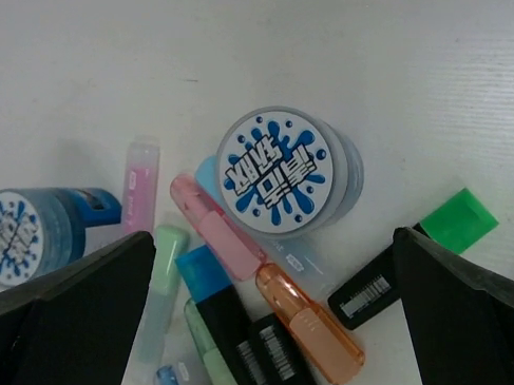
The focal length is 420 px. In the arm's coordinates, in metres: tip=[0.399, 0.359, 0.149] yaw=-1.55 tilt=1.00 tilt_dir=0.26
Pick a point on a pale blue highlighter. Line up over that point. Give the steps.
Pale blue highlighter: at (296, 254)
Where the gripper would land: (313, 233)
Gap right in the picture ≈ -0.027 m
Gap up in the picture ≈ -0.014 m
Picture right, in the arm's axes = (cos(yaw), sin(yaw)) = (cos(-1.55), sin(-1.55)) = (0.021, -1.000)
Picture up, in the arm's axes = (-sin(yaw), cos(yaw)) = (1.000, 0.021)
Move = gap right × picture right + gap up × picture up = -0.027 × (0.021, -1.000) + (-0.014) × (1.000, 0.021) = (-0.015, 0.027) m
New position = tip + move = (0.399, 0.359) + (-0.015, 0.027) = (0.384, 0.386) m
Length of the move = √((-0.015)² + 0.027²) = 0.031 m
Lined up to begin with (within 0.02 m)? 0.031 ≥ 0.02, so no
